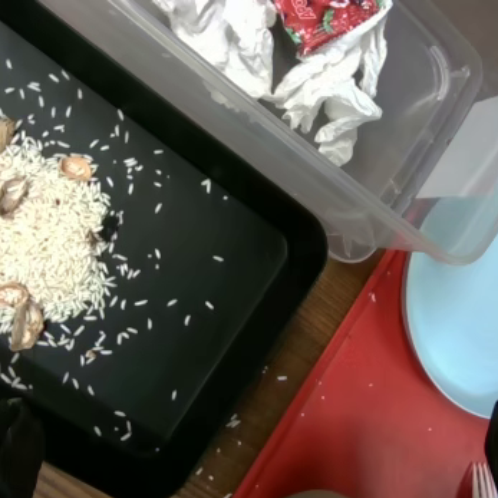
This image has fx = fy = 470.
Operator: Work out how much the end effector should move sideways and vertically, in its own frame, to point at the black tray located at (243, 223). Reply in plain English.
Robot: The gripper should go 0.013 m left and 0.038 m down.
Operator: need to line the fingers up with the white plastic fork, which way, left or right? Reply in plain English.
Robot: Confirmed: right.
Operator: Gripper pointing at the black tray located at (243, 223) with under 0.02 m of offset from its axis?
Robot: no
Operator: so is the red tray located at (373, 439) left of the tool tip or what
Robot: no
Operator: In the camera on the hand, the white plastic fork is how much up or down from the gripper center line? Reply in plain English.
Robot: Target offset 0.238 m down.
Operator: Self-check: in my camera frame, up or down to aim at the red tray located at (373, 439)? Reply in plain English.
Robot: Down, toward the red tray located at (373, 439).
